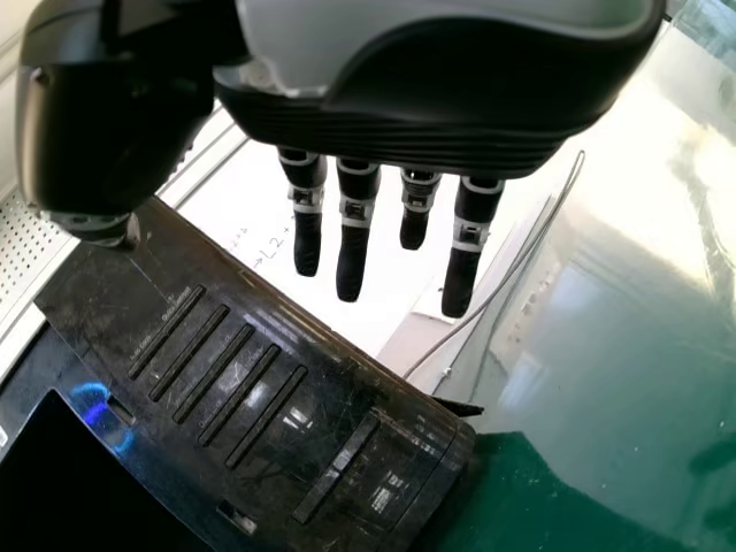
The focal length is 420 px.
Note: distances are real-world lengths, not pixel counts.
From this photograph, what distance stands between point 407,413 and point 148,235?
0.183 m

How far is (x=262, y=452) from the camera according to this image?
0.189 meters

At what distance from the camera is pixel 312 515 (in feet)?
0.577

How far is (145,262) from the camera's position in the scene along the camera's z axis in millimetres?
226

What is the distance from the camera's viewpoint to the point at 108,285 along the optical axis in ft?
0.716

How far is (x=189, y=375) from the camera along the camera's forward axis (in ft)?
0.665

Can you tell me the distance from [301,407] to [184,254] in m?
0.111

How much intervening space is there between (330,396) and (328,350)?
2.4 cm

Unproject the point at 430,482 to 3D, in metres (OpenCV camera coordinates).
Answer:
(0.023, 0.115, 0.187)

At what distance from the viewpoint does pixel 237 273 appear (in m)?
0.228

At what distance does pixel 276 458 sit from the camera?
0.616 feet

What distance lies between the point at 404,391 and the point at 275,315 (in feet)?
0.259

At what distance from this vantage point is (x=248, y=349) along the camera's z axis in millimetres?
211

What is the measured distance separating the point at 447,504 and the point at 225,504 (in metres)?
0.114

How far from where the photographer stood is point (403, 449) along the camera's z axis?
0.635 feet

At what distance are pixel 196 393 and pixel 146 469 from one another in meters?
0.062

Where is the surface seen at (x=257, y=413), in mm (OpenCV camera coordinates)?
(-64, 83, 197)

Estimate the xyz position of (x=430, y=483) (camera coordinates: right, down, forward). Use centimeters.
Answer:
(2.3, 11.6, 18.7)
